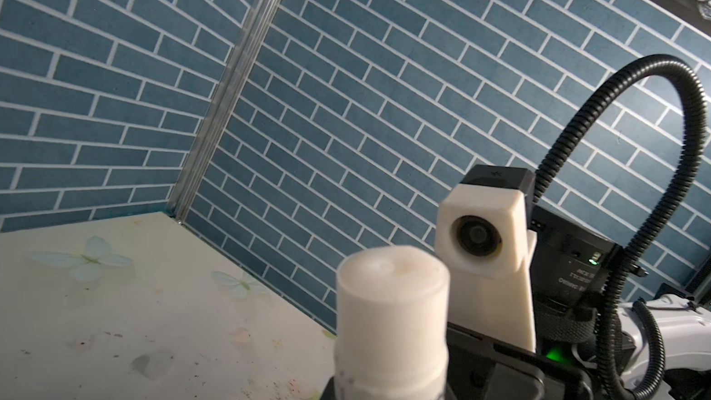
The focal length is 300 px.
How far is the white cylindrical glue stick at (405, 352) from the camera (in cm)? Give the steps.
Actual span ≈ 2.4 cm
Edge pixels: (335, 351), (447, 353)
Apparent span = √((447 - 335)² + (353 - 351)²) = 112 px
Distance = focal length × actual span / apparent span = 300 × 2.4 / 112 = 6.4 cm
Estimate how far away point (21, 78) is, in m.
0.387
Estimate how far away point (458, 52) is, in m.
0.617
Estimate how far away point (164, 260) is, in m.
0.567
